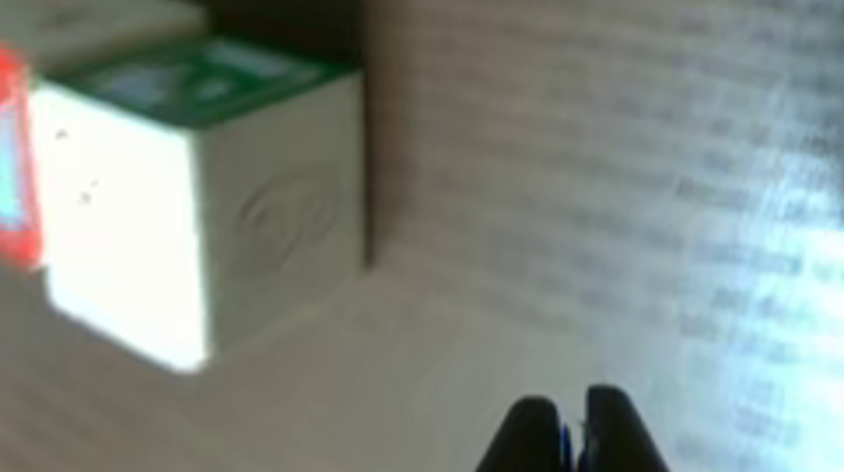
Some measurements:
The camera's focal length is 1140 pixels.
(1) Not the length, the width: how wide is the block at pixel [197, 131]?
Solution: 3.9 centimeters.
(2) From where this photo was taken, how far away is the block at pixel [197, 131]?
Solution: 12.7 centimeters.
